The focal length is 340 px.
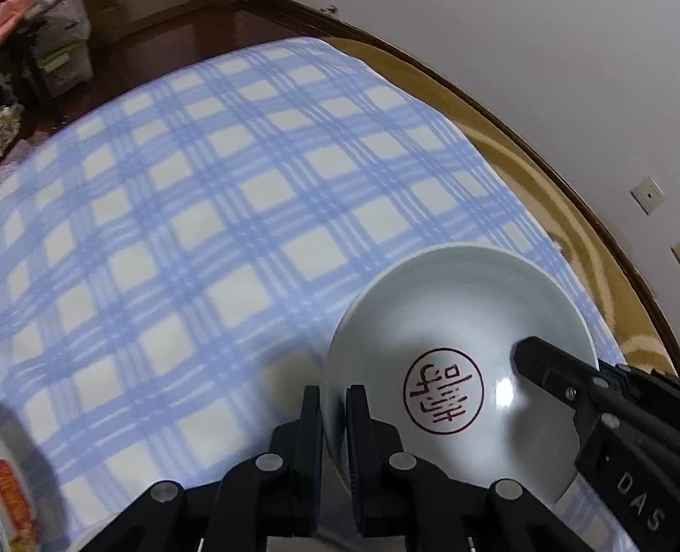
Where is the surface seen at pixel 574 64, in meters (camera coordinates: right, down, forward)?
(0.607, -0.573, 0.600)

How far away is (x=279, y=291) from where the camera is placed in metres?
0.187

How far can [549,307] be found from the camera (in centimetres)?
13.0

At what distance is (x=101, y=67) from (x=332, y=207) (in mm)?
1608

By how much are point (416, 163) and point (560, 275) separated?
149 mm

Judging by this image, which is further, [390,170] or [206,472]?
[390,170]

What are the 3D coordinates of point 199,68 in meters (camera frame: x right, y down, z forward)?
(-0.139, -0.214, 0.278)

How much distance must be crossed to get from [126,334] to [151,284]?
3.3 centimetres

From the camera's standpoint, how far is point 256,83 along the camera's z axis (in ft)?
0.895

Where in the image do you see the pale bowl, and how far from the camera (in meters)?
(456,335), 0.150 meters

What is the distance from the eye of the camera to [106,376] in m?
0.154

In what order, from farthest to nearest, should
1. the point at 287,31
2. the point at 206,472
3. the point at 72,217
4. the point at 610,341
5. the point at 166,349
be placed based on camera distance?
the point at 287,31
the point at 610,341
the point at 72,217
the point at 166,349
the point at 206,472

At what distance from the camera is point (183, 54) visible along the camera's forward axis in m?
1.092

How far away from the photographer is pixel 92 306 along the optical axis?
17.2 centimetres

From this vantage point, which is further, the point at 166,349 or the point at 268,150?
the point at 268,150

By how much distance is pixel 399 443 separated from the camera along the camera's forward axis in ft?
0.273

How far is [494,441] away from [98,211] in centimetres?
28.3

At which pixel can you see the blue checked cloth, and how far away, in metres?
(185, 236), 0.196 metres

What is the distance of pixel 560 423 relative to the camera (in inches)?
4.60
